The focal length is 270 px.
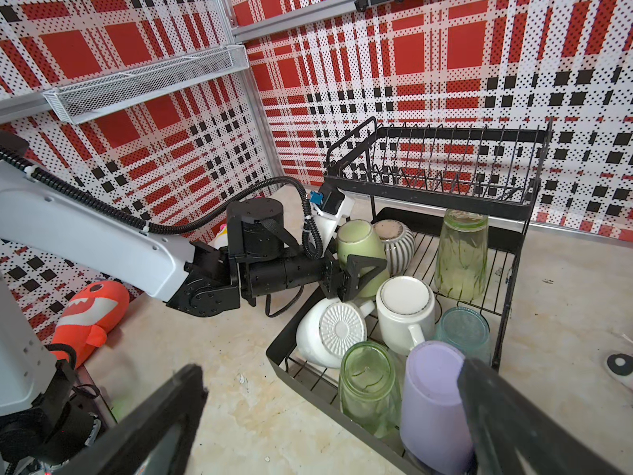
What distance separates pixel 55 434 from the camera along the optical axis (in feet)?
1.271

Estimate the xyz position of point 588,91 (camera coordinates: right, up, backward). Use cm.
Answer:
(47.8, 23.9, -43.8)

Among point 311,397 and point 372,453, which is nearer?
point 372,453

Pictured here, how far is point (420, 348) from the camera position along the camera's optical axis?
0.901ft

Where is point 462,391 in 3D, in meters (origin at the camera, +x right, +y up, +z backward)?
(0.053, -0.052, -0.095)

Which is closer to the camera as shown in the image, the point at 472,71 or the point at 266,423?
the point at 266,423

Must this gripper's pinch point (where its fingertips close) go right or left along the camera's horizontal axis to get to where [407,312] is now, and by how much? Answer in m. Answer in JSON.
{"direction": "right", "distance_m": 0.120}

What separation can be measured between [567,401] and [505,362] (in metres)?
0.073

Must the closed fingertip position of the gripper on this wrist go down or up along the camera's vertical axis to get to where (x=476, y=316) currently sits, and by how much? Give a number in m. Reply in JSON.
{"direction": "down", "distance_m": 0.040}

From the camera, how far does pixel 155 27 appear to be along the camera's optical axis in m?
0.673

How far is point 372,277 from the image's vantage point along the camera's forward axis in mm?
414

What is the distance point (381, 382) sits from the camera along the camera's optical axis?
0.946 feet

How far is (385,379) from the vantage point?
0.288 meters

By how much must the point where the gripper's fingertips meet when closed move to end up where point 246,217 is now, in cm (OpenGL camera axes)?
(-8.8, 7.2, -22.6)

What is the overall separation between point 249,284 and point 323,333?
117mm

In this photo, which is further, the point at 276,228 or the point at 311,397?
the point at 311,397

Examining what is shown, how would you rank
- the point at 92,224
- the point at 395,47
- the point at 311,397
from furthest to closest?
1. the point at 395,47
2. the point at 311,397
3. the point at 92,224

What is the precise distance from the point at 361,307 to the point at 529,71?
51.3 centimetres

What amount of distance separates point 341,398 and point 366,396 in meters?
0.038

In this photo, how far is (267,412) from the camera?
41.1 cm

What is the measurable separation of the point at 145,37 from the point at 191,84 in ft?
0.426

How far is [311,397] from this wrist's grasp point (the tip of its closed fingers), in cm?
33.2

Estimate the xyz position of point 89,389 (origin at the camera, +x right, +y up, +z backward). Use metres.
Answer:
(-0.417, -0.260, -0.515)

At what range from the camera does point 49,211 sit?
0.256 metres

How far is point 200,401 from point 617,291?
632mm

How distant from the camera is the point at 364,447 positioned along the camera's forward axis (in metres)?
0.349

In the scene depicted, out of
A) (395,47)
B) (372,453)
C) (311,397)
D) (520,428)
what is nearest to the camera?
(520,428)
